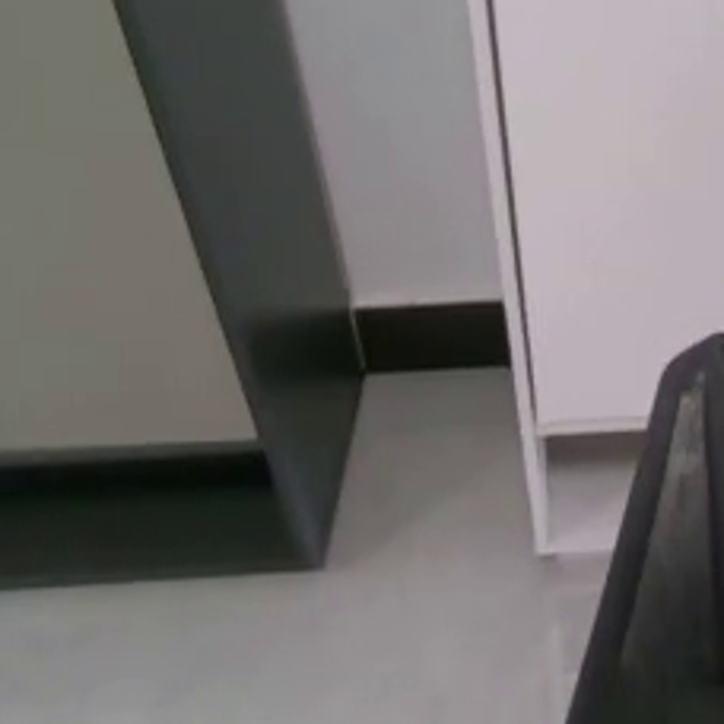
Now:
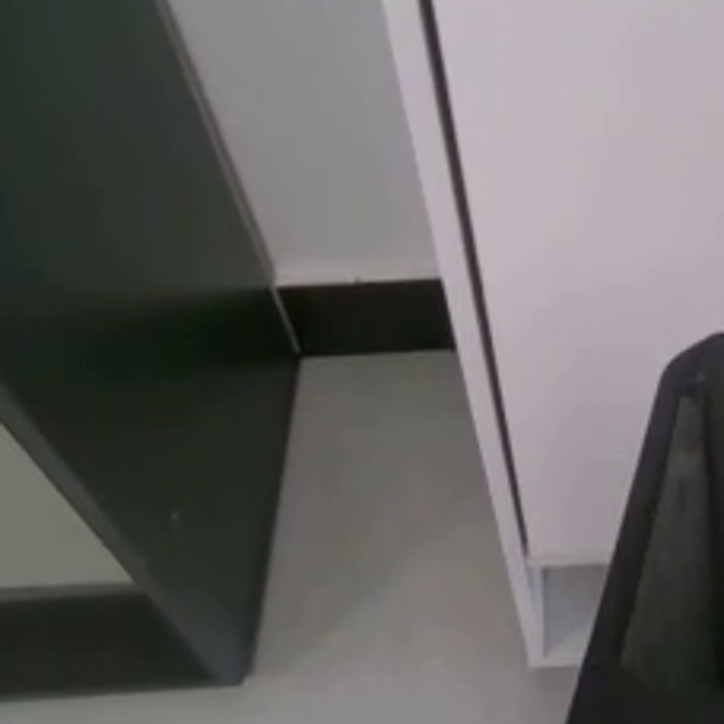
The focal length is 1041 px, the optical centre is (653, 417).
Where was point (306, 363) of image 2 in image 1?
[369, 378]
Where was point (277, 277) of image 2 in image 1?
[355, 301]
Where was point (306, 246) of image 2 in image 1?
[379, 278]
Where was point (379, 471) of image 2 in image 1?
[425, 442]
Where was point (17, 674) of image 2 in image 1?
[152, 563]
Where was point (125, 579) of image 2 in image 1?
[253, 443]
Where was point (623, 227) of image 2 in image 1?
[591, 134]
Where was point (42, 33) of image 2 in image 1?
[240, 74]
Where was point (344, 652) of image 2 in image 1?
[397, 554]
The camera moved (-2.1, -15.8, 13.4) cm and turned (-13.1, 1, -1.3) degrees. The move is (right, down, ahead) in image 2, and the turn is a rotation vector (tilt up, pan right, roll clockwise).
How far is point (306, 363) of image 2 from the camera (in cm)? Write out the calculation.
In image 1: (369, 378)
Lens distortion: small
Without the rotation = (369, 378) rotated by (13.1, -1, 1.3) degrees = (342, 125)
Shift in y = 125 − 363 = -238 px
Pixels from centre = 125 − 417 = -292 px
Depth = (focal length × move down − pixels from centre × move ahead) ÷ shift = (1041 × (-15.8) − (-292) × 13.4) ÷ (-238) = (-16447.8 − (-3912.8)) ÷ (-238) = -12535 ÷ (-238) = 52.7 cm
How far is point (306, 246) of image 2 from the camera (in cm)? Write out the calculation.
In image 1: (379, 278)
Lens distortion: small
Without the rotation = (379, 278) rotated by (13.1, -1, 1.3) degrees = (348, 15)
Shift in y = 15 − 246 = -231 px
Pixels from centre = 15 − 417 = -402 px
Depth = (focal length × move down − pixels from centre × move ahead) ÷ shift = (1041 × (-15.8) − (-402) × 13.4) ÷ (-231) = (-16447.8 − (-5386.8)) ÷ (-231) = -11061 ÷ (-231) = 47.9 cm
